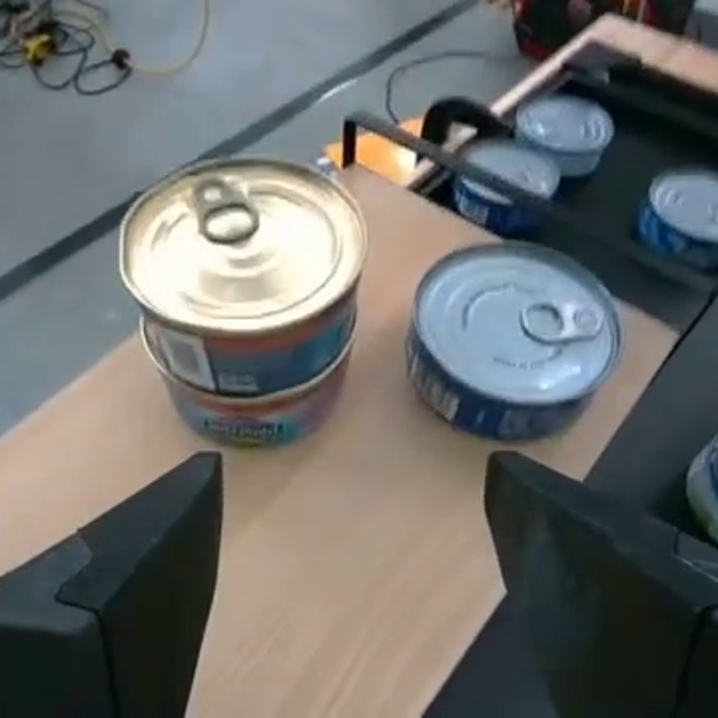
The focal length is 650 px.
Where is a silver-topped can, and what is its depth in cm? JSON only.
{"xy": [242, 232], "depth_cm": 22.9}
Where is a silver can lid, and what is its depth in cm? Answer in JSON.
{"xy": [517, 326], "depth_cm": 26.7}
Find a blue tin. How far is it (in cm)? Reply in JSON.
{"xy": [699, 210], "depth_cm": 51.6}
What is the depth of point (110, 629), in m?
0.059
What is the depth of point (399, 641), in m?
0.225
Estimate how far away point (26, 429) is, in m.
0.275
